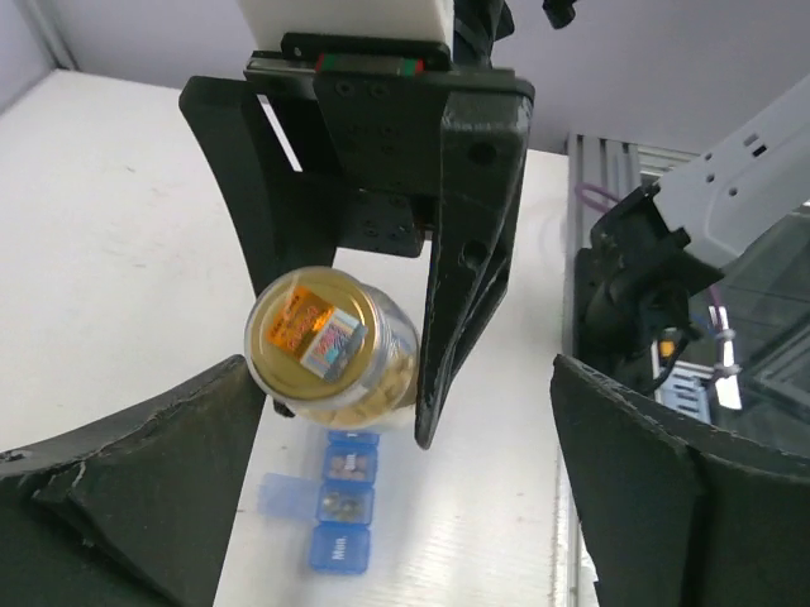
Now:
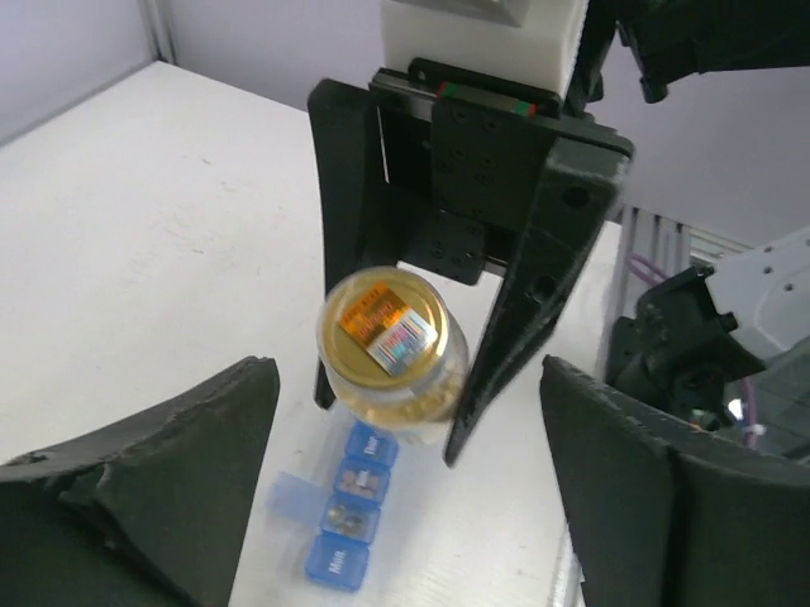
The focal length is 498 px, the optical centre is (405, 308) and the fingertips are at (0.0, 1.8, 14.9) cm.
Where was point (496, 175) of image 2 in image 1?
[402, 145]
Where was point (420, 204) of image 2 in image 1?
[339, 187]
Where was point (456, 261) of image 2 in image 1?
[392, 236]
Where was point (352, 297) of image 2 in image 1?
[271, 310]
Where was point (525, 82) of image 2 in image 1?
[405, 37]
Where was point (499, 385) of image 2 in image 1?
[457, 358]
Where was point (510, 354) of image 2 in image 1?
[459, 325]
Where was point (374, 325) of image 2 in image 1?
[301, 333]
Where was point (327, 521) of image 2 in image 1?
[323, 510]
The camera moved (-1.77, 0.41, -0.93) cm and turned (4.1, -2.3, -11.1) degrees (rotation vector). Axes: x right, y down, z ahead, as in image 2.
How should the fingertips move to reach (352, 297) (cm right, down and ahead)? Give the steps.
In image 1: (271, 310)
Lens distortion: small
Corrected for the turn = (271, 310) rotated by (-4.1, 2.3, 11.1) degrees = (291, 322)
Disparity in x = 291 - 352 = -61 px
Pixels from centre = 291 - 405 = -114 px
Depth = (focal length · move right - pixels from centre · move ahead) / disparity = (498 · (-1.77) - (-114) · (-0.93)) / (-61) = (-881.46 - 106.02) / (-61) = -987.48 / (-61) = 16.2 cm
Right of the camera = (x - centre x) · depth / focal length = (352 - 405) · 16.2 / 498 = -1.7 cm
Down from the camera = (y - centre y) · depth / focal length = (297 - 308) · 16.2 / 498 = -0.4 cm
From the fingertips = (right, down, depth) - fingertips = (-1.7, -0.4, 16.2) - (0.0, 1.8, 14.9) = (-1.7, -2.2, 1.3) cm
If I closed now, would that point be between the fingertips? no
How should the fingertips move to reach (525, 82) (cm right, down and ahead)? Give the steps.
In image 1: (405, 37)
Lens distortion: small
Corrected for the turn = (405, 37) rotated by (-4.1, 2.3, 11.1) degrees = (472, 87)
Disparity in x = 472 - 525 = -53 px
Pixels from centre = 472 - 405 = 67 px
Depth = (focal length · move right - pixels from centre · move ahead) / disparity = (498 · (-1.77) - 67 · (-0.93)) / (-53) = (-881.46 - (-62.31)) / (-53) = -819.15 / (-53) = 15.5 cm
Right of the camera = (x - centre x) · depth / focal length = (525 - 405) · 15.5 / 498 = 3.7 cm
Down from the camera = (y - centre y) · depth / focal length = (82 - 308) · 15.5 / 498 = -7.0 cm
From the fingertips = (right, down, depth) - fingertips = (3.7, -7.0, 15.5) - (0.0, 1.8, 14.9) = (3.7, -8.8, 0.6) cm
If I closed now, would that point be between the fingertips? no
